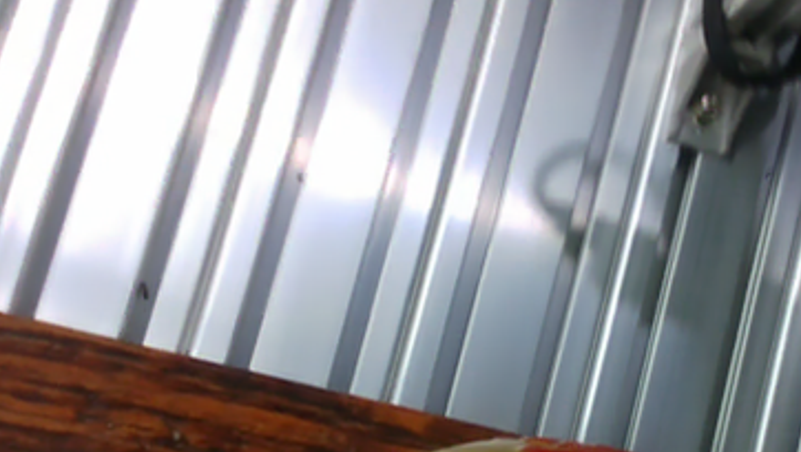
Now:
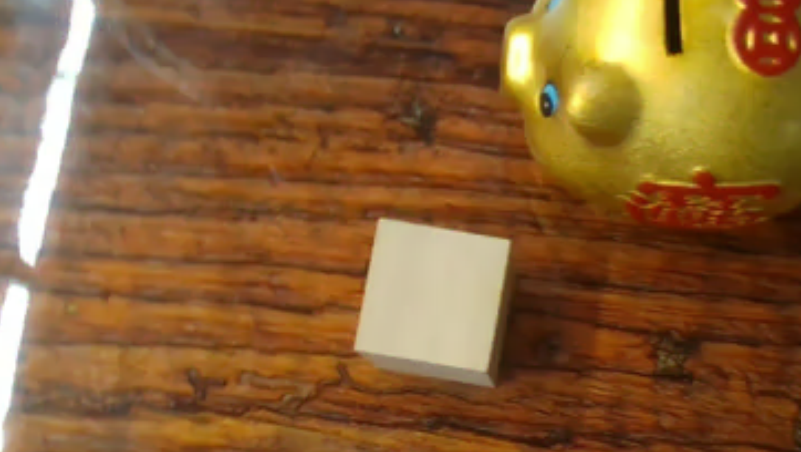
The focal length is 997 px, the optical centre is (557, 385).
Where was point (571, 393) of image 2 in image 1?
out of view
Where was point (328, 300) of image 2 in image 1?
out of view
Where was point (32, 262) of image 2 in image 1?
out of view
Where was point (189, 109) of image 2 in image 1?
out of view
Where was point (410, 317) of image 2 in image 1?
out of view
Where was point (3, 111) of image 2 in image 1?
out of view
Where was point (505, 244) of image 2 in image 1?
out of view
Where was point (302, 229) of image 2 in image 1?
out of view
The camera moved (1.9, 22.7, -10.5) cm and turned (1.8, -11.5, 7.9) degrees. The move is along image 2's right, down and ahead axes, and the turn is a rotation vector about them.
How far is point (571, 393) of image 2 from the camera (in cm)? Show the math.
Same point in image 1: out of view, so can't triangulate
Estimated depth ≈ 48.8 cm
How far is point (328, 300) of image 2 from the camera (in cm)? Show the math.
Same point in image 1: out of view, so can't triangulate
Estimated depth ≈ 49.4 cm
